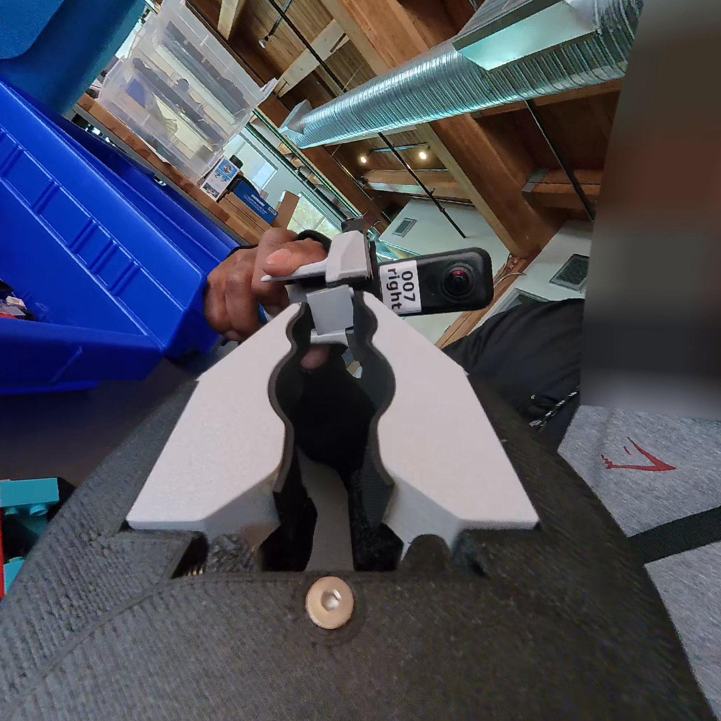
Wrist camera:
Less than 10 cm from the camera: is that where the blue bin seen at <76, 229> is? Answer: No.
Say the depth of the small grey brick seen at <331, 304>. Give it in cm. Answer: 14.6 cm.
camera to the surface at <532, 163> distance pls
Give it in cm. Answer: 412.2 cm.
